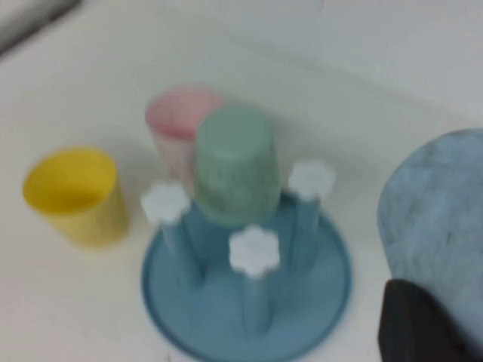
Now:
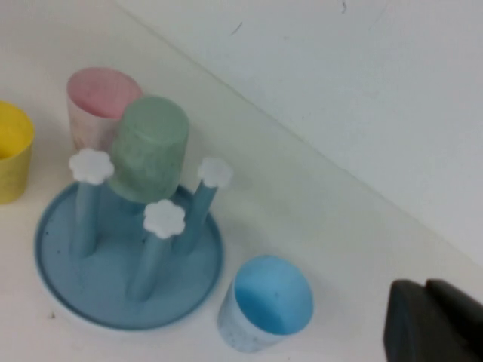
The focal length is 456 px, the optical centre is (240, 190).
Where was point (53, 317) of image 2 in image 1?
[169, 360]
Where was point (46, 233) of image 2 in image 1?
[153, 270]
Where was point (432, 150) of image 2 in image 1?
out of view
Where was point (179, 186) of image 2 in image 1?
[282, 193]
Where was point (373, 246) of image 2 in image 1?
out of view
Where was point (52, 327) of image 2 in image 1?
out of view
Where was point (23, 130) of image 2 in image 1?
[108, 170]
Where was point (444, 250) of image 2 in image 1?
out of view
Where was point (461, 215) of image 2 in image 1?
out of view
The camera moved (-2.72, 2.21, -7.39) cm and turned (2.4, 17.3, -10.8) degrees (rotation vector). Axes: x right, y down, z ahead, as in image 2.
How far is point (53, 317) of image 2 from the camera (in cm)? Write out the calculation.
In image 1: (169, 360)
Lens distortion: small
With the camera's turn undone = (169, 360) rotated by (-2.4, -17.3, 10.8) degrees = (-24, 370)
Parallax in x = -24 − 53 = -77 px
Pixels from centre = -24 − 240 = -264 px
Depth = (focal length × move right − pixels from centre × move ahead) ÷ parallax = (456 × (-2.72) − (-264) × (-7.39)) ÷ (-77) = (-1240.32 − 1950.96) ÷ (-77) = -3191.28 ÷ (-77) = 41.4 cm
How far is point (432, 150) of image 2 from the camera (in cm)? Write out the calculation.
In image 1: out of view, so can't triangulate
Estimated depth ≈ 58.8 cm
